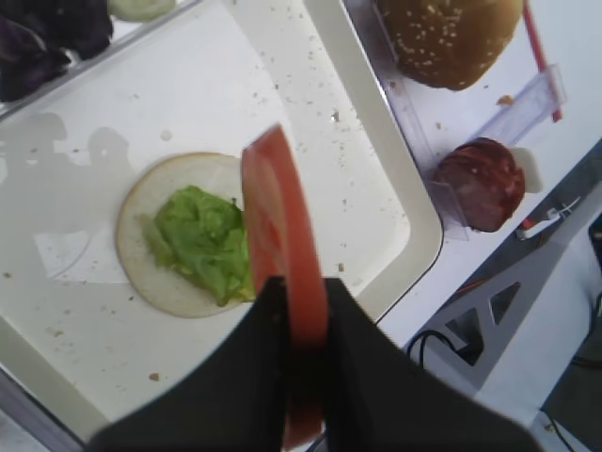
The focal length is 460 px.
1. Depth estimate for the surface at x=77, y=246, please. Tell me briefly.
The depth of the surface at x=77, y=246 is 24.0 cm.
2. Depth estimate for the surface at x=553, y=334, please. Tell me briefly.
The depth of the surface at x=553, y=334 is 48.7 cm.
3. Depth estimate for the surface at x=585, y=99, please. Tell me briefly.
The depth of the surface at x=585, y=99 is 44.0 cm.
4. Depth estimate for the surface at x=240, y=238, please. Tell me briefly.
The depth of the surface at x=240, y=238 is 25.5 cm.
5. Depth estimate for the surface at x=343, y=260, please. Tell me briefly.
The depth of the surface at x=343, y=260 is 32.6 cm.
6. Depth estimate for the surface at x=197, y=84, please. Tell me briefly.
The depth of the surface at x=197, y=84 is 25.8 cm.
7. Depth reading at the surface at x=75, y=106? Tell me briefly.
The distance from the camera to the surface at x=75, y=106 is 23.1 cm.
